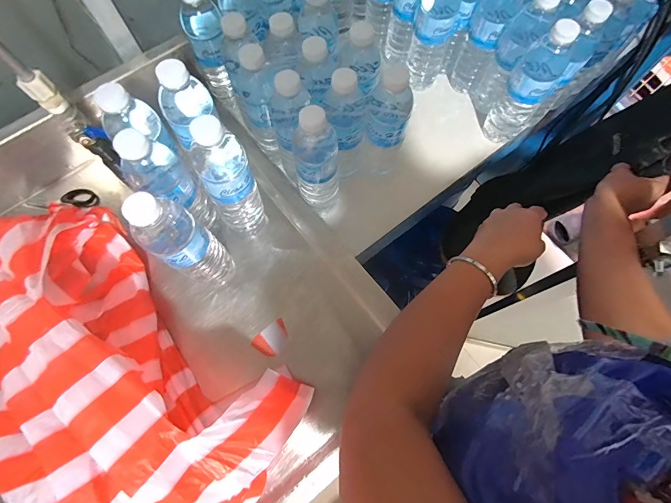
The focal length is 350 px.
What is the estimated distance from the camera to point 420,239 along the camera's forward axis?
101.8 centimetres

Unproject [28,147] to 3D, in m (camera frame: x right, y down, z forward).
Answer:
(-0.435, -0.148, 0.497)

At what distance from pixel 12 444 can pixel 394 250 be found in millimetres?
848

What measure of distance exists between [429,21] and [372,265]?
608mm

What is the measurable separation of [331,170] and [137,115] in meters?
0.308

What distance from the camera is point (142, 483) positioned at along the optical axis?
0.967 ft

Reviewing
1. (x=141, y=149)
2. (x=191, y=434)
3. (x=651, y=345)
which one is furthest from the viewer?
(x=191, y=434)

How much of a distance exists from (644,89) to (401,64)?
178.2 centimetres

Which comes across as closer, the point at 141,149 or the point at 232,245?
the point at 141,149

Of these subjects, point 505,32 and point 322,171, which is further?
point 505,32

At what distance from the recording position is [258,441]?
0.346 m

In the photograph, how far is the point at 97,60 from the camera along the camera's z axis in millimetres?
544

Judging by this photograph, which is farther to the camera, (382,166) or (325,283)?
(382,166)

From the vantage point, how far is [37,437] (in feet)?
1.031

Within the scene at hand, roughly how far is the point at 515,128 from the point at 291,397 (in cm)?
56.7

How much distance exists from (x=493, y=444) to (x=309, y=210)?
1.301ft

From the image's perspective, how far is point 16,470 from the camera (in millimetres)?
331

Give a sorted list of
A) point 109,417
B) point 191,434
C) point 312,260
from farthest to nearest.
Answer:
point 312,260 → point 191,434 → point 109,417

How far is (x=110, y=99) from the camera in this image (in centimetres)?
36.6

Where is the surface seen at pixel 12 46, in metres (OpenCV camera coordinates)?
(-0.442, -0.280, 0.479)

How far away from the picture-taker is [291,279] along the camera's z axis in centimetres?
51.2

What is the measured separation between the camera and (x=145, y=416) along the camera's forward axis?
314mm

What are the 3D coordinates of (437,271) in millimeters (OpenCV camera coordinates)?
(303, 59, 1038)
